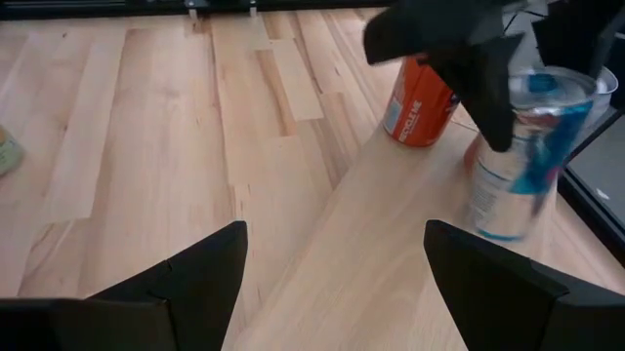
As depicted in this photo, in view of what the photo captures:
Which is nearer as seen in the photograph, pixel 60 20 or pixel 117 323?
pixel 117 323

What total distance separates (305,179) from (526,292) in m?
0.308

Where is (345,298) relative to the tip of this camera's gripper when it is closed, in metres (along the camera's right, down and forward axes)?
(0.016, 0.074, 0.133)

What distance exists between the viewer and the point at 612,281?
1.023ft

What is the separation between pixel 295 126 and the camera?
16.50 inches

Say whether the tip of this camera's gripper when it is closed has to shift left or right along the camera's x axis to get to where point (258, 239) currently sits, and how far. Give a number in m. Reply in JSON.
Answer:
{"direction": "left", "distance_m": 0.062}

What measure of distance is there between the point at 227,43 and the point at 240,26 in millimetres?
61

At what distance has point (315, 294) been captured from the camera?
0.243m

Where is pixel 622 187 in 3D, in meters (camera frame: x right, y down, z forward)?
(0.367, 0.011, 0.369)

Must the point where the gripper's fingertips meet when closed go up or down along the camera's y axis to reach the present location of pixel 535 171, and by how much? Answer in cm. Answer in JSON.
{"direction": "up", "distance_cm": 2.3}

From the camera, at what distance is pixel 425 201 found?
0.308 metres

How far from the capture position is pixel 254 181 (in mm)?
358

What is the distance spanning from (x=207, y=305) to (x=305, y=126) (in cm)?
36.1

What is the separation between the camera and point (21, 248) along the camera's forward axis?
29.0cm

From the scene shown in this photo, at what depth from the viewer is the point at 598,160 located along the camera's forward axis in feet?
1.296

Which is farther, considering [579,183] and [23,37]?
[23,37]

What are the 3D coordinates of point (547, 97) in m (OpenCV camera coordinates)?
(0.145, -0.050, 0.191)

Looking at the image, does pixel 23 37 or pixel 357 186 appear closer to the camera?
pixel 357 186

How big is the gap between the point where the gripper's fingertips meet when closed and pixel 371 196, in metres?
0.202

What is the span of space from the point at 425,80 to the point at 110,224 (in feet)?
1.079

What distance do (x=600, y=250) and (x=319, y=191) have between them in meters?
0.300

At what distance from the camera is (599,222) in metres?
0.334

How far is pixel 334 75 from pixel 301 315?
0.376m

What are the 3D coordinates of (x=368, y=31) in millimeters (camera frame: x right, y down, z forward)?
(31, -79, 170)

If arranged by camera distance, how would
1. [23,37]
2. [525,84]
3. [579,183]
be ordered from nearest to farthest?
1. [525,84]
2. [579,183]
3. [23,37]

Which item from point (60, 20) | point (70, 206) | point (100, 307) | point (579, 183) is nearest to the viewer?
point (100, 307)

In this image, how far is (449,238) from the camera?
9.0cm
